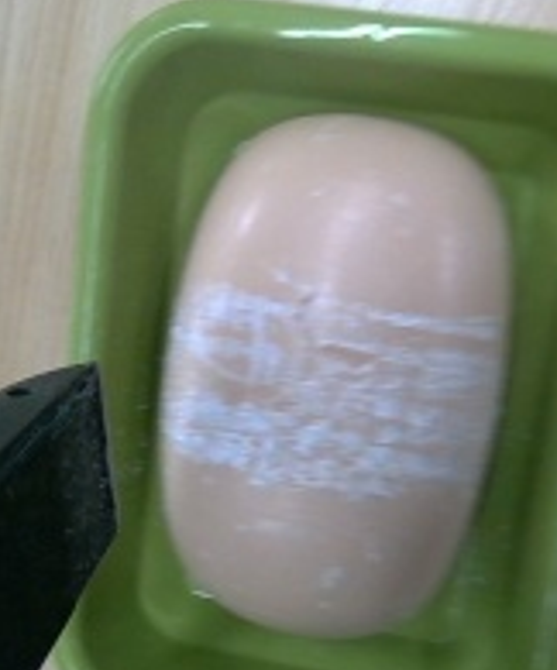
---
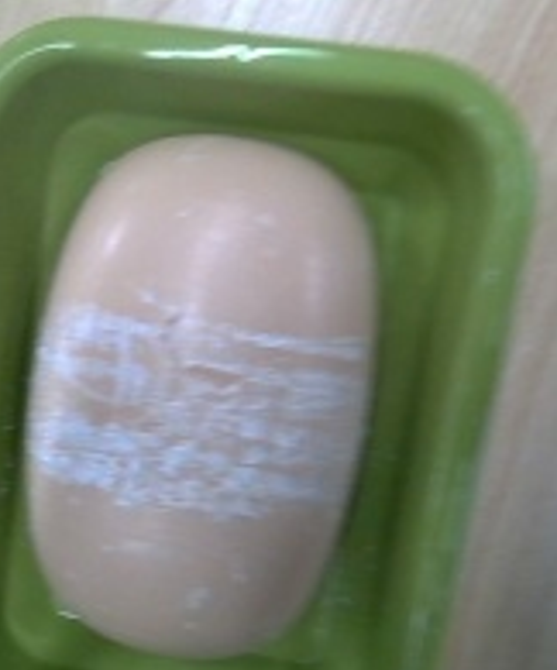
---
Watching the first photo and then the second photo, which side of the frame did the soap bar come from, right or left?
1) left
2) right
2
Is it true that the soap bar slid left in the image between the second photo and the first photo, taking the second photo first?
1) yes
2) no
2
